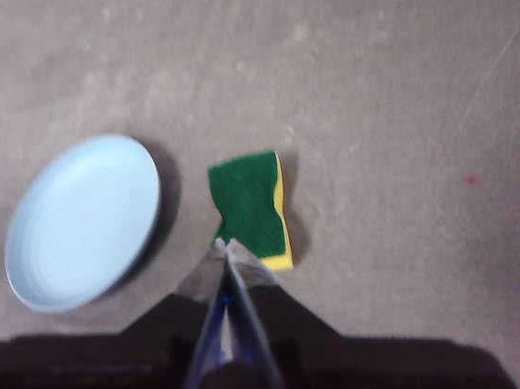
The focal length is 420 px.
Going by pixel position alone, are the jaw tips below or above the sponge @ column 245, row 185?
The jaw tips appear below the sponge @ column 245, row 185 in the 2D image.
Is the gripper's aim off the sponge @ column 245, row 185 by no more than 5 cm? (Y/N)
N.
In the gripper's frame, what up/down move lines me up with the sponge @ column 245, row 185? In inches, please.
Move the gripper 3 in down.
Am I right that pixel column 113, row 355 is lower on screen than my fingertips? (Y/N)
Y.
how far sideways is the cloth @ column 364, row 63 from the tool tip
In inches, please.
About 5 in to the right.
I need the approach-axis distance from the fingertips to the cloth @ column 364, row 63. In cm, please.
Still 31 cm.
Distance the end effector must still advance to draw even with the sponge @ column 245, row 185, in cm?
Around 22 cm to go.
